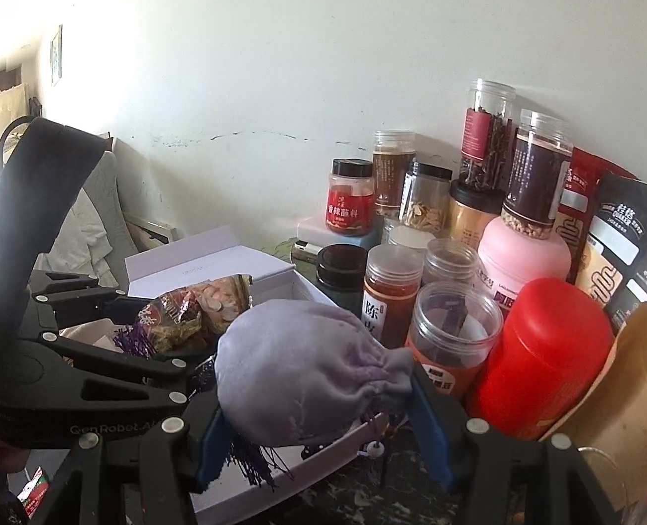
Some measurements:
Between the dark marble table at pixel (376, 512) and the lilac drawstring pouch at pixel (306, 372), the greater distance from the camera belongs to the dark marble table.
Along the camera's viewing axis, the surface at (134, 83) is 0.694 meters out.
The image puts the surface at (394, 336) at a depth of 0.323 meters.
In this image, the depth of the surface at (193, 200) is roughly 0.747 meters.
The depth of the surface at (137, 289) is 0.418 meters.
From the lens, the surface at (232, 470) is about 0.219 meters away.
